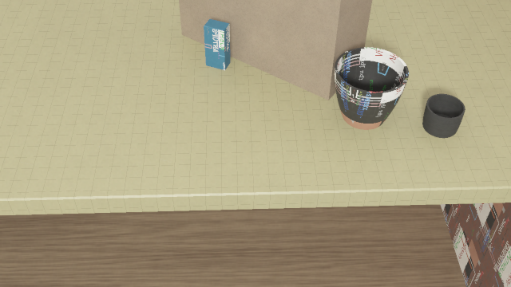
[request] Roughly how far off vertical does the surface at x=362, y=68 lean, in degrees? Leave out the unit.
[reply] 11
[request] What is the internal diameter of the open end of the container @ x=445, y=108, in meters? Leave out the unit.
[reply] 0.04
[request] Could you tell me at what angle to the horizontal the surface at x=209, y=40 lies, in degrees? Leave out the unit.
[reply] 90
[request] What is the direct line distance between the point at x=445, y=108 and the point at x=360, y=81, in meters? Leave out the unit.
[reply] 0.11
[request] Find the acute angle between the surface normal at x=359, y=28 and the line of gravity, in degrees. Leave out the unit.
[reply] 90
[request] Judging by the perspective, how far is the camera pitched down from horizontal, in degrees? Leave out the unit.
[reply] 45
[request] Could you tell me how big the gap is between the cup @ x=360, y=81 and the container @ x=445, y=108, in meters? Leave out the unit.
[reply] 0.03
